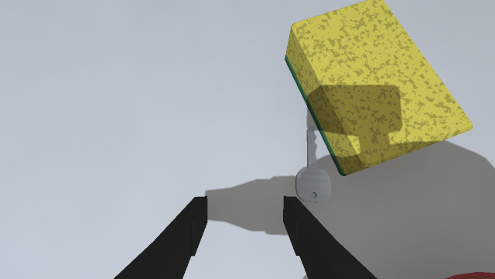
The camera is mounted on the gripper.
Work out whether, in its camera frame, the gripper shifts up or down to point straight at the key located at (312, 175).
Direction: up.

Need to align with the sponge located at (369, 87): what's my horizontal and vertical correction?
7.3 centimetres right and 7.6 centimetres up, then it's aligned.

State the distance between the gripper fingertips and the surface at (273, 187).
Distance is 2.4 centimetres.

Is the gripper more to the left than the key located at (312, 175) is? Answer yes or no.
yes

What two moves in the plane perpendicular to the gripper's axis would put the TCP in line with the surface at (143, 214)?
You'd go 6.9 centimetres left and 0.6 centimetres down.

Measure how far the surface at (4, 150) is from the gripper's fingertips.
Looks like 18.7 centimetres.

Approach-axis distance from fingertips to the key located at (312, 175), please.
Close to 0.8 centimetres.

